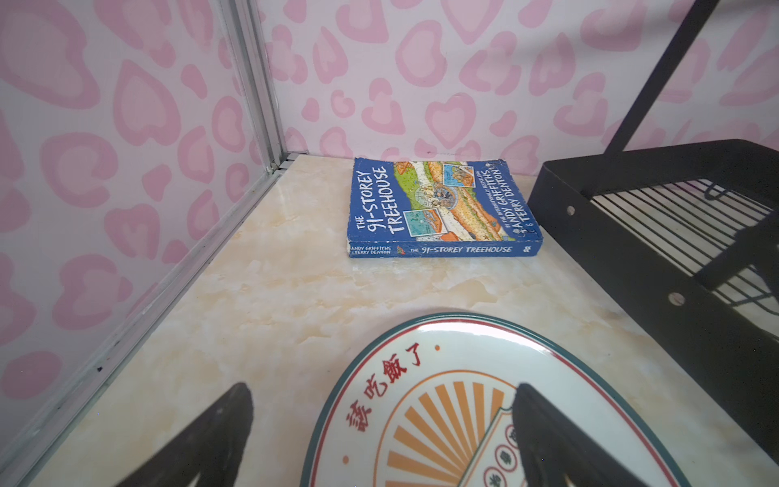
> Let me know the length of the blue book. Say it as you would aloud.
nineteen centimetres
> Can you tell me which is farther away, the blue book or the cream plate?
the blue book
> Tell me how far it is between the blue book @ <423, 208> and the cream plate @ <415, 421>. Say it as you would aloud.
nineteen centimetres
